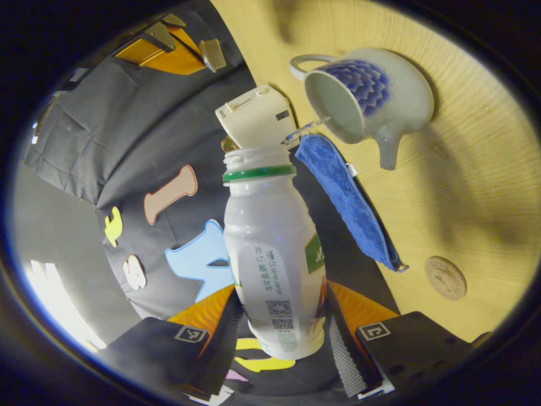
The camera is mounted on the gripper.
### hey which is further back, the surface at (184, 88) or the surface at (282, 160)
Comparing the surface at (282, 160) and the surface at (184, 88), the more distant object is the surface at (184, 88).

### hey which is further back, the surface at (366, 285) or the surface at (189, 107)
Comparing the surface at (189, 107) and the surface at (366, 285), the more distant object is the surface at (189, 107).

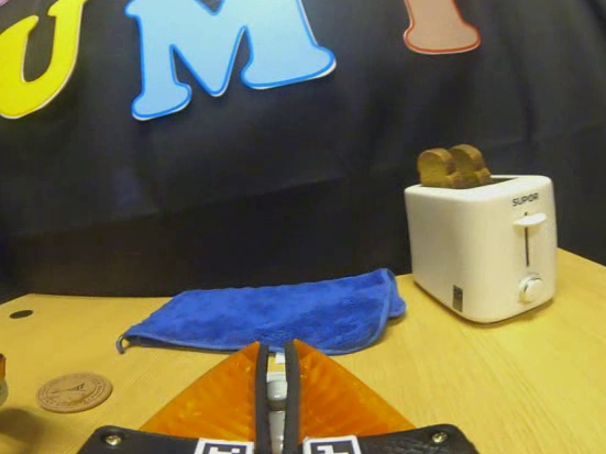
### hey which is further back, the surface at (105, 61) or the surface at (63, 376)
Comparing the surface at (63, 376) and the surface at (105, 61), the more distant object is the surface at (105, 61).

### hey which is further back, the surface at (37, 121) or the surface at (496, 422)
Comparing the surface at (496, 422) and the surface at (37, 121), the more distant object is the surface at (37, 121).

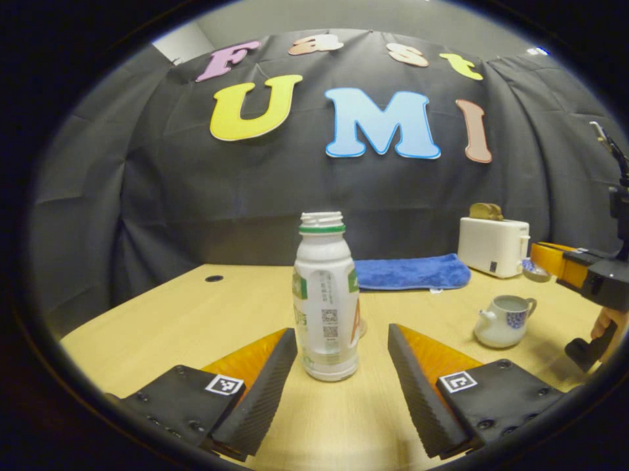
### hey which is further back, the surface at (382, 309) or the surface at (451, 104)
Comparing the surface at (451, 104) and the surface at (382, 309), the more distant object is the surface at (451, 104).

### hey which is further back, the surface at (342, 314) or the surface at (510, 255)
Comparing the surface at (510, 255) and the surface at (342, 314), the more distant object is the surface at (510, 255).

